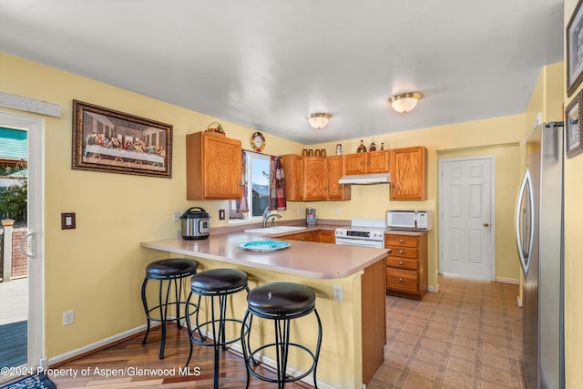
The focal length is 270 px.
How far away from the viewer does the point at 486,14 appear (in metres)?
1.52

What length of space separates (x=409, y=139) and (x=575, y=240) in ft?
10.3

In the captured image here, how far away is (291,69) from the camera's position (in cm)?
217

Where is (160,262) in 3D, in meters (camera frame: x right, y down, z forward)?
(-1.17, 0.61, 2.38)

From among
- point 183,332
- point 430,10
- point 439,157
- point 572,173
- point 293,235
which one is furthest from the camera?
point 439,157

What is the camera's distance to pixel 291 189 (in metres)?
4.53

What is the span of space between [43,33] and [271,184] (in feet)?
10.2

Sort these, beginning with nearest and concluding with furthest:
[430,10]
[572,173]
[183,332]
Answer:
1. [572,173]
2. [430,10]
3. [183,332]

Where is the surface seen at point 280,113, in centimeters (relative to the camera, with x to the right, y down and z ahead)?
(-14, -99, 326)

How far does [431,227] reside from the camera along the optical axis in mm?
3846

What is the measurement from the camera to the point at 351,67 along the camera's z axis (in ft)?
7.02

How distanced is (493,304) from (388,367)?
2.08 metres

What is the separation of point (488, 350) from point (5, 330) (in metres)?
3.98

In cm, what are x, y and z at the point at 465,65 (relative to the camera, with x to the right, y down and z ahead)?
(138, -102, 210)

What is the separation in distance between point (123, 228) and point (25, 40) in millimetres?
1563

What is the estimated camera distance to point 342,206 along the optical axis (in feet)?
15.7

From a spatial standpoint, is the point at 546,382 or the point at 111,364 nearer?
the point at 546,382

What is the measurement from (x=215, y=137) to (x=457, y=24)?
2401 mm

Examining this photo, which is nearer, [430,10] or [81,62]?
[430,10]

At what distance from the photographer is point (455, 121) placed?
363 centimetres

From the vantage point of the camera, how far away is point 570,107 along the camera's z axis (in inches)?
46.9

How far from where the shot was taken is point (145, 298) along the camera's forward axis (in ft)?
8.27

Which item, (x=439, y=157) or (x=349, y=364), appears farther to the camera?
(x=439, y=157)
